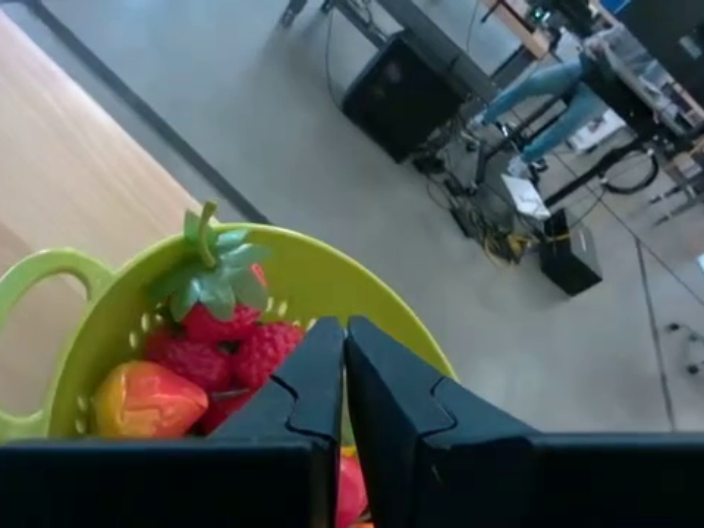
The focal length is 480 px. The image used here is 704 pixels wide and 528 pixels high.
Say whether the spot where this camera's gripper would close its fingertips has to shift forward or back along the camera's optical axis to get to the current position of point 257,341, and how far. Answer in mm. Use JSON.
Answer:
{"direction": "forward", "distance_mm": 55}

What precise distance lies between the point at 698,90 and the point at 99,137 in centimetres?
288.1

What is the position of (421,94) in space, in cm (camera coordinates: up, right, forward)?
(85.3, 34.4, 244.3)

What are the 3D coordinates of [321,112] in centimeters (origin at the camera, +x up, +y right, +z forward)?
(79.9, -16.4, 251.0)

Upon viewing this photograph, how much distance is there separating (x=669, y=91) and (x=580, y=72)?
0.453 meters

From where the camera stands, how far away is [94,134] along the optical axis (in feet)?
0.782

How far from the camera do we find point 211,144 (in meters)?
1.852

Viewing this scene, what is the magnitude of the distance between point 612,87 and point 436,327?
163.7cm

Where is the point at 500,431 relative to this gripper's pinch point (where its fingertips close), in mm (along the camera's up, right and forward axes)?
(-3, 18, -50)

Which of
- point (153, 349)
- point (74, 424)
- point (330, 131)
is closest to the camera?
point (74, 424)

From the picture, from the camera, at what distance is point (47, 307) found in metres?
0.178

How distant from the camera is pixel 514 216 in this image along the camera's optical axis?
3.095m

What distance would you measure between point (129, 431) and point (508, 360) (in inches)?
92.98

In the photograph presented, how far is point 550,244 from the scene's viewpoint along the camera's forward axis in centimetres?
311.3

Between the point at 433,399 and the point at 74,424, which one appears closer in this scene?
the point at 433,399

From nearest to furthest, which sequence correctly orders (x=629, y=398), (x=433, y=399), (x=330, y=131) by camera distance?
(x=433, y=399), (x=330, y=131), (x=629, y=398)

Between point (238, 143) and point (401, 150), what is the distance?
1.016 metres

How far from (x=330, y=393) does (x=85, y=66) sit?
1.998 m

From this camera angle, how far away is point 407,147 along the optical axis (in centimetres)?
262.4

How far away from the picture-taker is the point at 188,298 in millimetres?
141

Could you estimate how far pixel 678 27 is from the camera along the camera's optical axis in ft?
7.743

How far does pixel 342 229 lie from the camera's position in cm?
207.7

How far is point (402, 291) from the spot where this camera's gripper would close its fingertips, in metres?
2.006

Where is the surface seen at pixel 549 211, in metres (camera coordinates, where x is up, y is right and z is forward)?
(0.339, 1.268, 3.226)

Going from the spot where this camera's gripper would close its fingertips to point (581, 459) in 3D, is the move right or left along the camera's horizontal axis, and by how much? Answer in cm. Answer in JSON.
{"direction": "right", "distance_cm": 1.7}

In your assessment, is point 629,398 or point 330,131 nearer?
point 330,131

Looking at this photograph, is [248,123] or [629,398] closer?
[248,123]
